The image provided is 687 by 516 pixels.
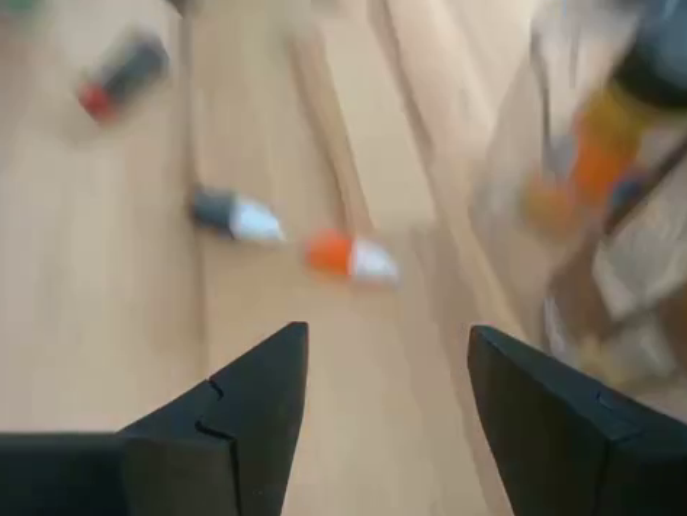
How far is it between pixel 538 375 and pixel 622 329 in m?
0.147

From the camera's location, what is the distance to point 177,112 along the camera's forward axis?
291 millimetres

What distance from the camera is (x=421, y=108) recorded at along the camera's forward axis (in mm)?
322

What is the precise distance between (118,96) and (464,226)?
0.222 m

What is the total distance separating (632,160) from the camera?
217 millimetres

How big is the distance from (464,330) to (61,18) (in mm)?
333

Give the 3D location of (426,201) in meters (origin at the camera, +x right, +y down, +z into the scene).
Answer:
(0.050, -0.034, 0.282)

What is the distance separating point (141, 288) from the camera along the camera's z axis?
0.232 metres

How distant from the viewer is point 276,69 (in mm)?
323

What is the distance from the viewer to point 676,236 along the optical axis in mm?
168

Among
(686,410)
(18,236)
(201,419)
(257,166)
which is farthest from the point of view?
(257,166)

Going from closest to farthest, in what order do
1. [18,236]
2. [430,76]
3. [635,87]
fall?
[635,87], [18,236], [430,76]

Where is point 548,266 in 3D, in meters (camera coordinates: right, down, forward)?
(0.119, 0.005, 0.269)

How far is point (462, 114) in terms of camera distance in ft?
1.067

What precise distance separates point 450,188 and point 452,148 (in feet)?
0.110

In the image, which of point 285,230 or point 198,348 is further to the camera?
point 285,230

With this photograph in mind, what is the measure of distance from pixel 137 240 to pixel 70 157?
0.069m

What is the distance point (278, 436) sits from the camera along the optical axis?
0.079 meters

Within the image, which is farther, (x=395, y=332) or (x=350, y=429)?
(x=395, y=332)

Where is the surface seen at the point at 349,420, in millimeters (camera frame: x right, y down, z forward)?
(3, 74, 213)

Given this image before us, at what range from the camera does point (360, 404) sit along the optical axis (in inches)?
8.54

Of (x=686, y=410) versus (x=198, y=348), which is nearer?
(x=686, y=410)

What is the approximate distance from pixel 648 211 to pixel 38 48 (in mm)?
358
